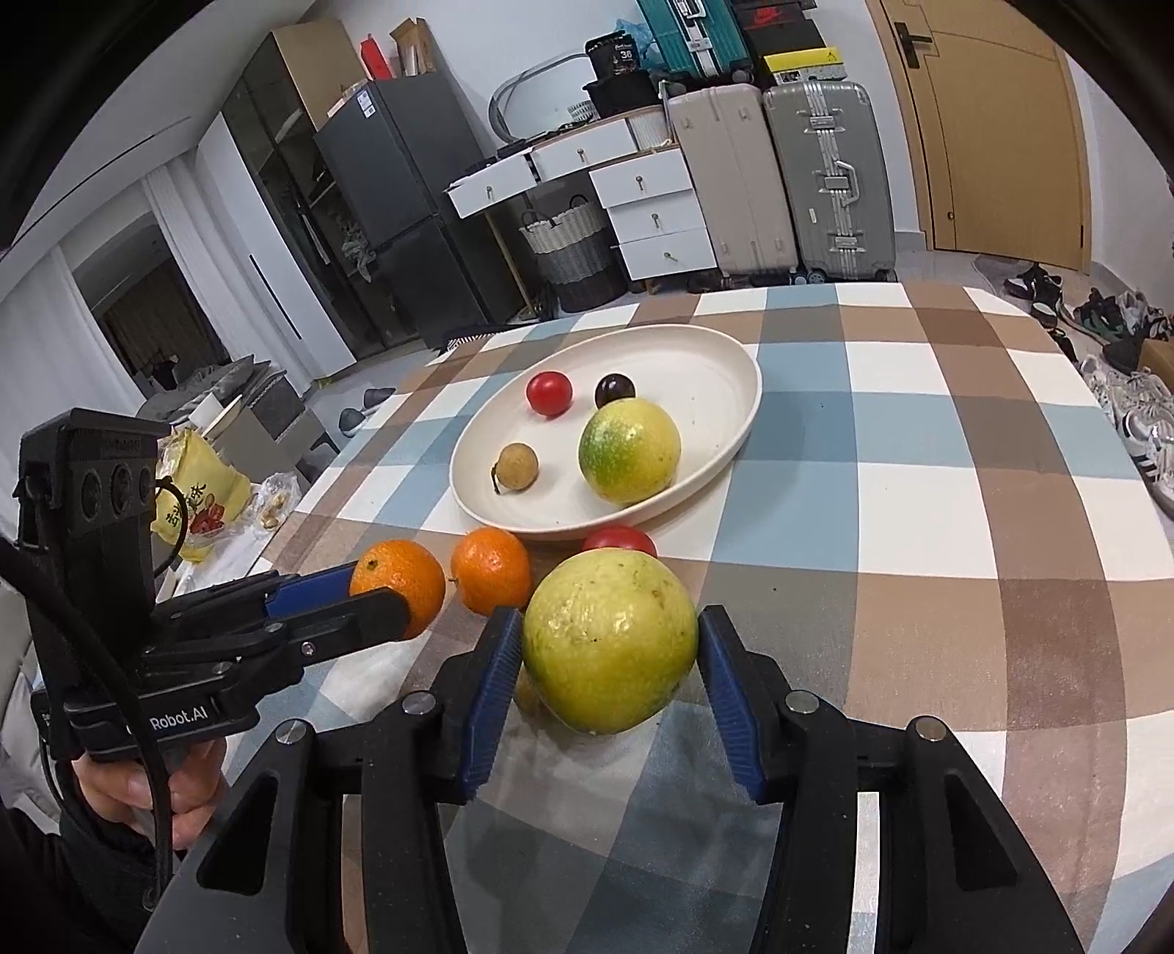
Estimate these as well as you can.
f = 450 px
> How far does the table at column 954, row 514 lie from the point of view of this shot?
Around 6.3 inches.
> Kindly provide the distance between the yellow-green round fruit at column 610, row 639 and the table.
6.7 inches or so.
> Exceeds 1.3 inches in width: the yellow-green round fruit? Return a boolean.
true
